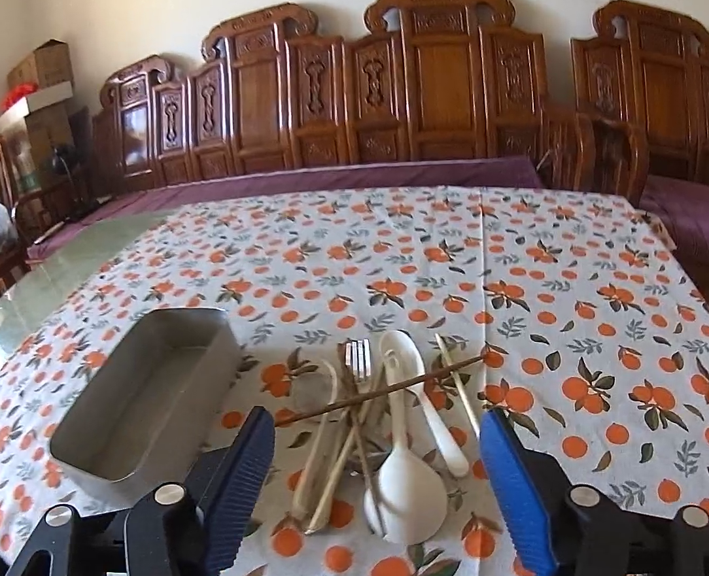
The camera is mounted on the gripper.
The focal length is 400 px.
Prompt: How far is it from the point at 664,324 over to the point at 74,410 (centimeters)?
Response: My estimate is 60.9 cm.

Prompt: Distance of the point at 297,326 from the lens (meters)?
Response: Its depth is about 0.440 m.

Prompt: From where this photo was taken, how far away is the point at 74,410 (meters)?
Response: The camera is 0.294 m from the point at 74,410.

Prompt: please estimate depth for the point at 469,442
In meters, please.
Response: Its depth is about 0.283 m.

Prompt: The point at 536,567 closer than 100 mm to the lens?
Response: Yes

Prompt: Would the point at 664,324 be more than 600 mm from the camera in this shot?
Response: No

